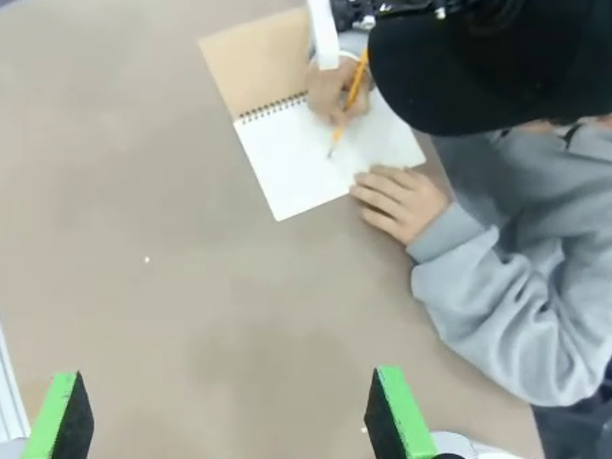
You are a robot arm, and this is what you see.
Question: When you look at this picture and think about how far things are from the camera, which would you say is nearer, point (336, 21) or the open spiral notebook located at (306, 164)?
Answer: Point (336, 21)

Question: In terms of distance to the camera, which is greater: point (43, 343) or point (249, 89)?
Answer: Point (249, 89)

Question: What distance is point (156, 116) from the camera at?
Answer: About 24.0 inches

Question: I'm wondering how far point (388, 392) is from the open spiral notebook located at (306, 164).
Answer: About 19.8 inches

Question: Need to know the nearer one: point (165, 262) or point (388, 392).
Answer: Point (388, 392)

